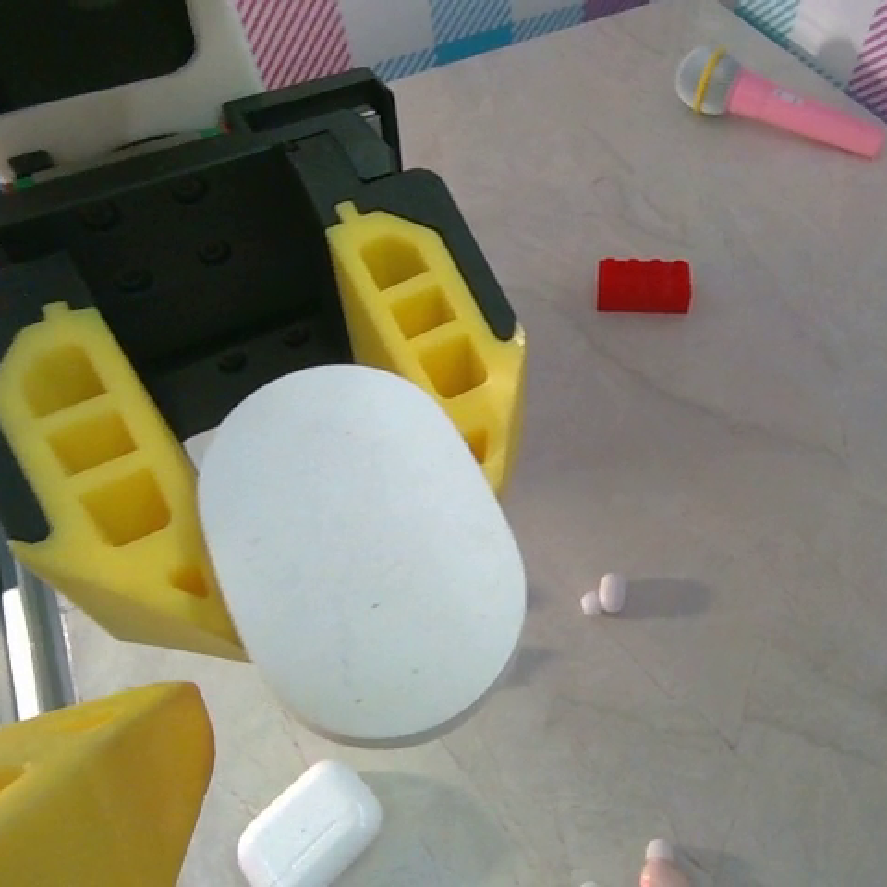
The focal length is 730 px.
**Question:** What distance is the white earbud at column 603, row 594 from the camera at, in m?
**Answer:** 0.384 meters

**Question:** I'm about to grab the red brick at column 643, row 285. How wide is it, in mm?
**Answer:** 36 millimeters

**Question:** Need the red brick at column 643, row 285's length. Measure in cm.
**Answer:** 6.4 centimeters

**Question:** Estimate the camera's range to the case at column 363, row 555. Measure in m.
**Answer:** 0.100 meters

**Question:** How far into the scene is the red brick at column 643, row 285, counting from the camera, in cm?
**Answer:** 49.5 centimeters

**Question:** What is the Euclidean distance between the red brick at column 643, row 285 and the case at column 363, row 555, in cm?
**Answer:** 42.4 centimeters

